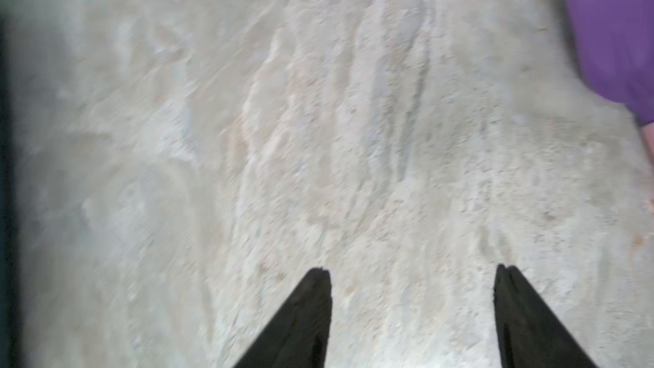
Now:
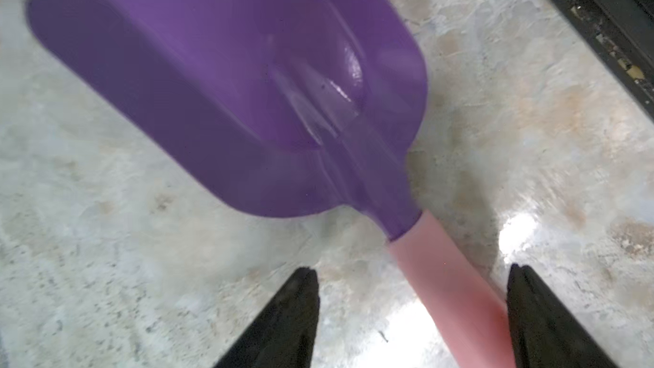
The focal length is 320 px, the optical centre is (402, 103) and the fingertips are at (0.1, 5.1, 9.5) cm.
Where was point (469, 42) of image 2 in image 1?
out of view
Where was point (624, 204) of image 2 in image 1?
out of view
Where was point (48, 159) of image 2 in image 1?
[483, 28]
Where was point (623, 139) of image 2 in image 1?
out of view
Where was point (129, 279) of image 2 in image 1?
[495, 95]
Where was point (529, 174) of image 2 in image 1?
out of view
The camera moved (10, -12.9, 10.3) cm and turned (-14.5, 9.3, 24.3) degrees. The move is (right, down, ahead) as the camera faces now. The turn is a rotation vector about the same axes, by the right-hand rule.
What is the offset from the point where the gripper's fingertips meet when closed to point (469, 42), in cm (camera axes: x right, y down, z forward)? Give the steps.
Same point in image 1: out of view, so can't triangulate
Estimated depth ≈ 10.5 cm
Right of the camera = (x - centre x) * depth / focal length = (469 - 402) * 10.5 / 320 = 2.2 cm
Down from the camera = (y - centre y) * depth / focal length = (42 - 103) * 10.5 / 320 = -2.0 cm
Offset = (right, down, depth) - fingertips = (2.2, -2.0, 10.5) - (0.1, 5.1, 9.5) = (2.1, -7.1, 1.0) cm
Between the fingers? no
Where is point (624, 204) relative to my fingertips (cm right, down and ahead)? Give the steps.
Same point in image 1: out of view, so can't triangulate
Estimated depth ≈ 11.1 cm
Right of the camera ≈ 7.7 cm
Down from the camera ≈ 3.3 cm
Offset = (right, down, depth) - fingertips = (7.7, 3.3, 11.1) - (0.1, 5.1, 9.5) = (7.6, -1.8, 1.6) cm
Between the fingers? no
